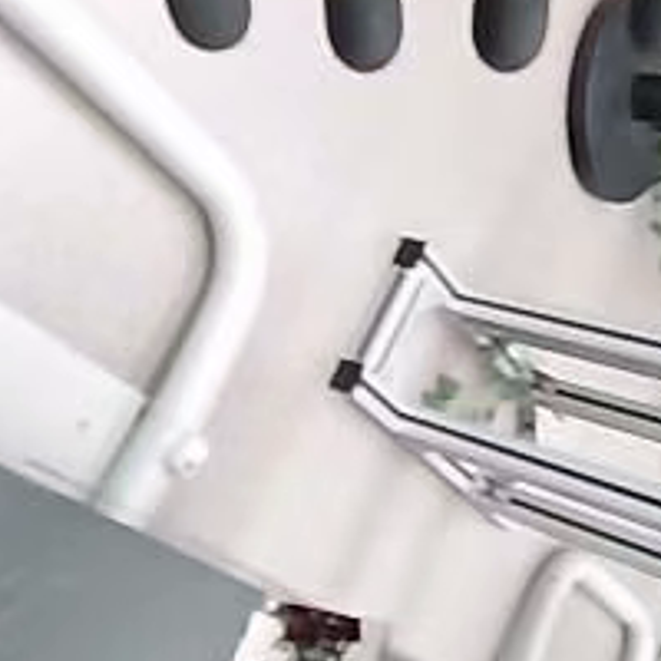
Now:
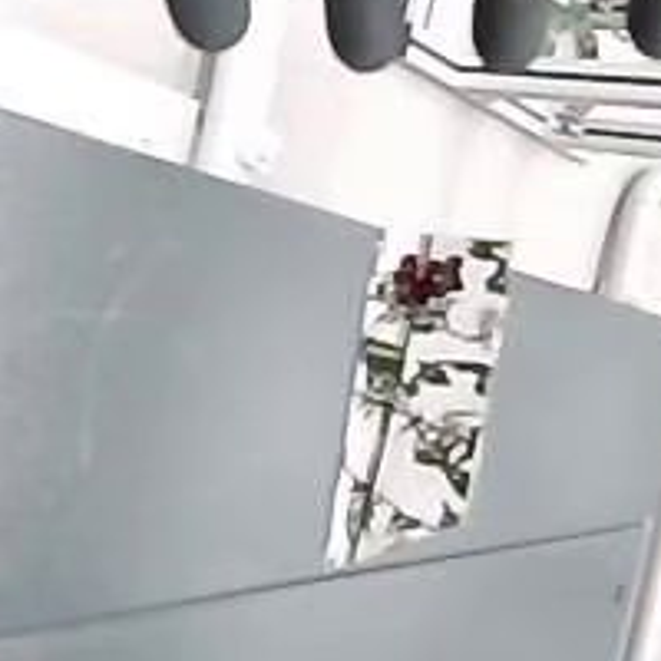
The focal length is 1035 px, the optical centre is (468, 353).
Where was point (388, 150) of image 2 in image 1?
[313, 479]
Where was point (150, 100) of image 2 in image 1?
[101, 391]
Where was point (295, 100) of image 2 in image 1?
[236, 418]
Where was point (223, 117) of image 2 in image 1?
[162, 418]
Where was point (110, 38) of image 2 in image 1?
[83, 329]
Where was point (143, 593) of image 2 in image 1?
out of view
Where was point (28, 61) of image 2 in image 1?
out of view
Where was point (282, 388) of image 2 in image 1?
out of view
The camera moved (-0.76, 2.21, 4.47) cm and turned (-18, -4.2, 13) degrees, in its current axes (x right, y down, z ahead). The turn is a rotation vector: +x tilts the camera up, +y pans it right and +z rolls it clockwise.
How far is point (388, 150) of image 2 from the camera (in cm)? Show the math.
Match in image 1: (313, 479)
Lens distortion: small
With the camera's turn undone = (313, 479) rotated by (18, 4.2, -13) degrees = (384, 177)
Shift in y = 177 - 150 = 27 px
Pixels from centre = 177 - 353 = -176 px
Depth = (focal length * move down - pixels from centre * move ahead) / shift = (1035 * 2.21 - (-176) * 4.47) / 27 = (2287.35 - (-786.72)) / 27 = 3074.07 / 27 = 113.9 cm
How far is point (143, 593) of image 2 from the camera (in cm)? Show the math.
Match in image 1: out of view, so can't triangulate
Depth by eye ≈ 33.0 cm
